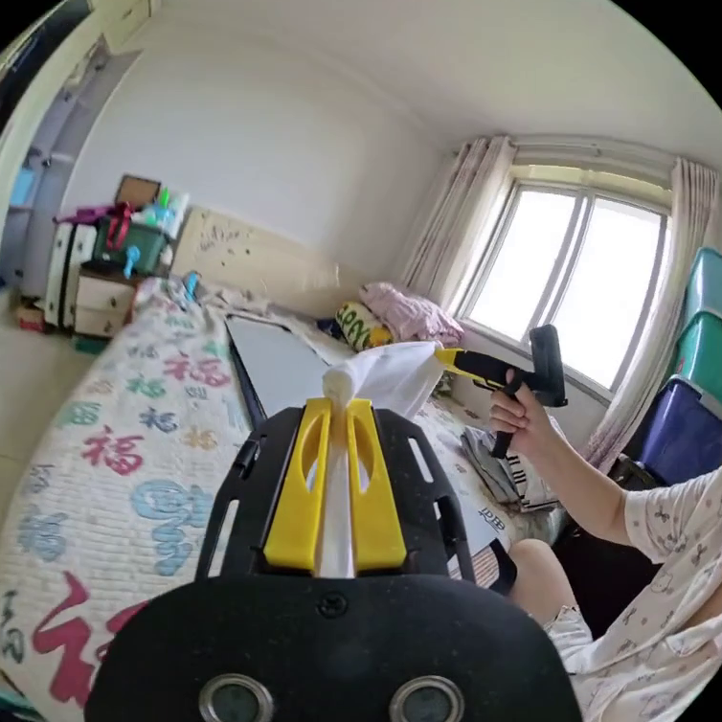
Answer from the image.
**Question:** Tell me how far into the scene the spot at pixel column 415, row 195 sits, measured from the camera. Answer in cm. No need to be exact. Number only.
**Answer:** 341

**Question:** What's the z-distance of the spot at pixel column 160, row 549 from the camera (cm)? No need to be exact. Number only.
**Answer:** 31

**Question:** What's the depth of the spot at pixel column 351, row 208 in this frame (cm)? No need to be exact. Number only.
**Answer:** 310

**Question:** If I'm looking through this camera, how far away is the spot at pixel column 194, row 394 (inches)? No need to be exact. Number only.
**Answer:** 32

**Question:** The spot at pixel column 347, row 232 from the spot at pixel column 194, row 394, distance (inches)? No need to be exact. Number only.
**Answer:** 117

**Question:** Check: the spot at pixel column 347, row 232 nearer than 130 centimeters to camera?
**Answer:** Nope

